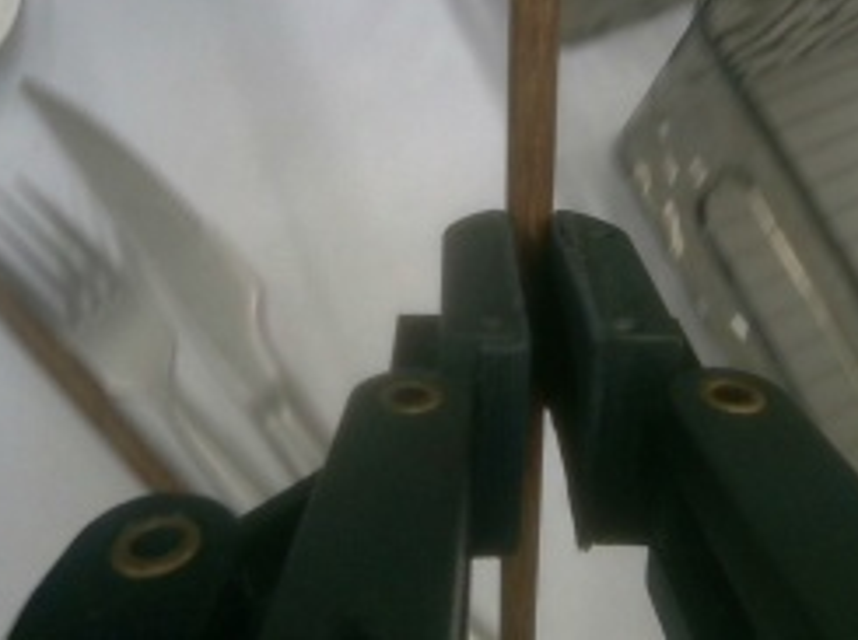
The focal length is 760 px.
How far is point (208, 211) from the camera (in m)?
0.219
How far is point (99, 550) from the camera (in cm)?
5.6
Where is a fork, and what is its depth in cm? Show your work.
Pixel: (89, 295)
Endpoints: (95, 375), (159, 315)
Size in the image = √((159 - 95)² + (375 - 315)²) = 88 px
Physical size ≈ 2.2 cm
Depth = focal length × physical size / size in the image = 760 × 2.2 / 88 = 19.0 cm
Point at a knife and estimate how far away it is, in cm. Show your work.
Pixel: (201, 271)
Endpoints: (160, 282), (221, 240)
Size in the image = √((221 - 160)² + (282 - 240)²) = 74 px
Physical size ≈ 2.0 cm
Depth = focal length × physical size / size in the image = 760 × 2.0 / 74 = 20.5 cm
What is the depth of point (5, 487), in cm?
19.5
